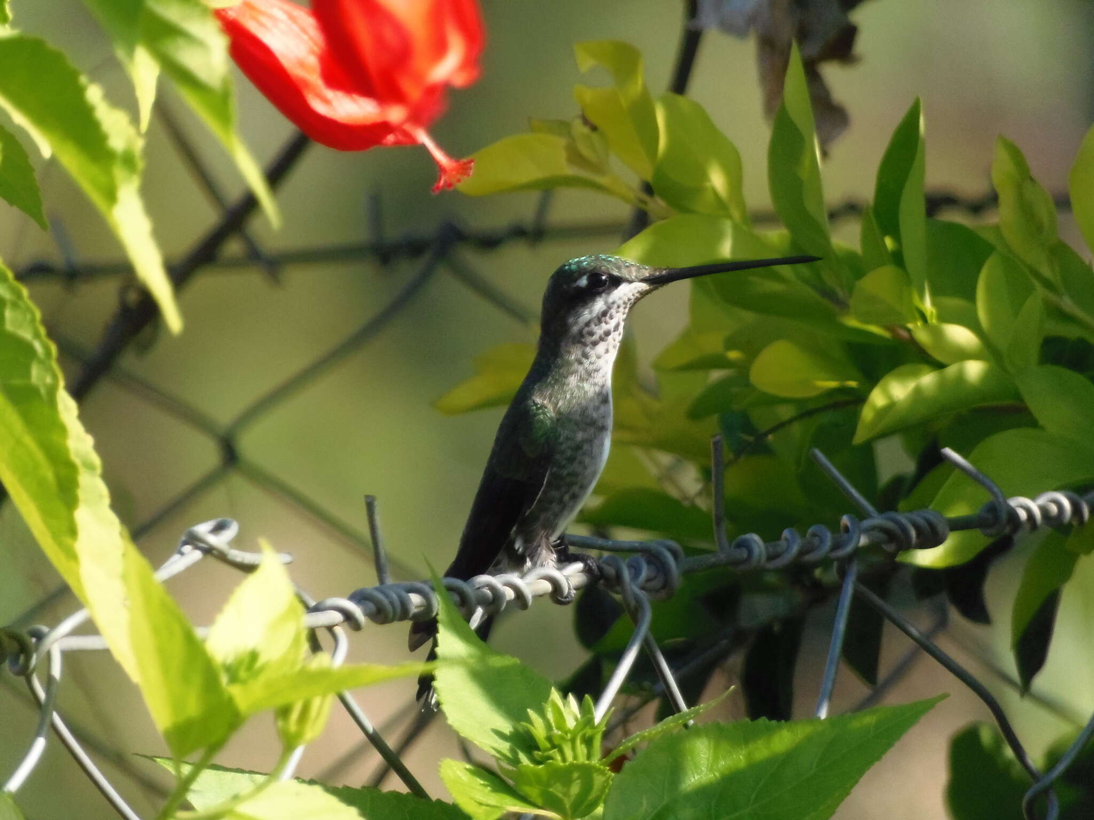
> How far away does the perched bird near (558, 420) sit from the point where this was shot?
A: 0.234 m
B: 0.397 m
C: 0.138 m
B
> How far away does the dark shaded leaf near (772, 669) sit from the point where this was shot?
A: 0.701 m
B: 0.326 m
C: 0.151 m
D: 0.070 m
B
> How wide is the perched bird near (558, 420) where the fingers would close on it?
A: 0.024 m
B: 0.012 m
A
